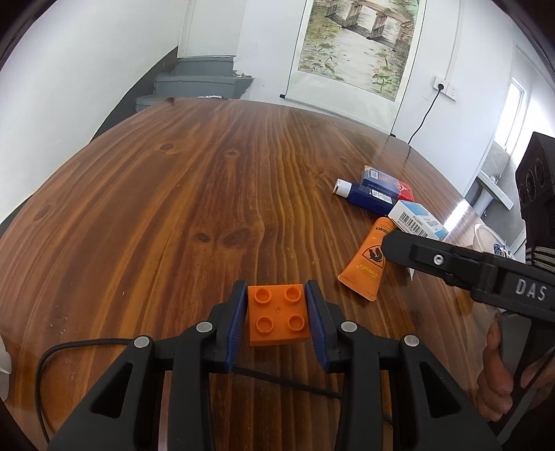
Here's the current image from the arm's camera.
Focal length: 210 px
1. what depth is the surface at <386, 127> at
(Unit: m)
1.050m
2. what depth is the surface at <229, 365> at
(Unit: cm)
6.6cm
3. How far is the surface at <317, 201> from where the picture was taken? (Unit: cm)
24.7cm
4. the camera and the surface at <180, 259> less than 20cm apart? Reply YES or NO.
YES
